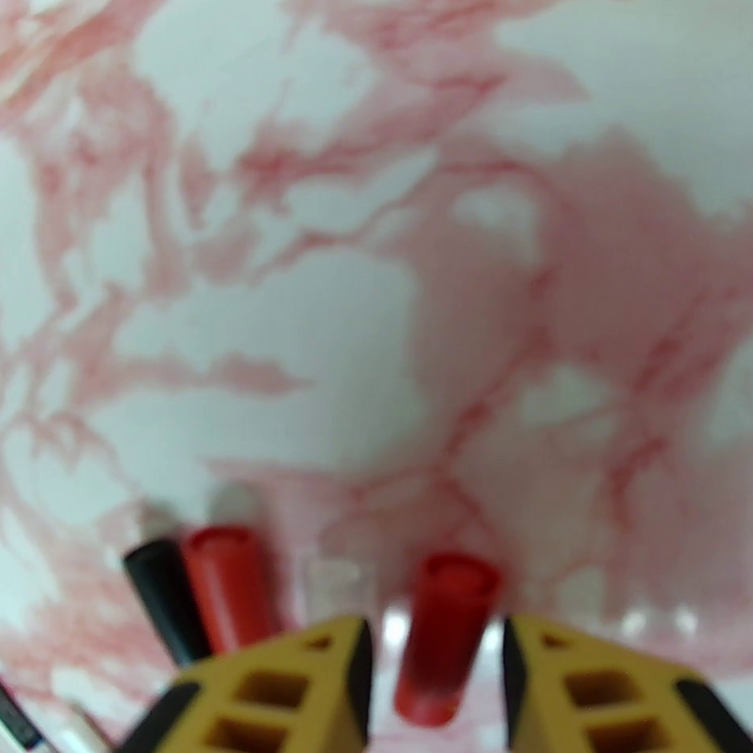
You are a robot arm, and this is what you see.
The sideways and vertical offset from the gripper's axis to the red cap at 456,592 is 0.00 metres to the right and 0.01 metres up.
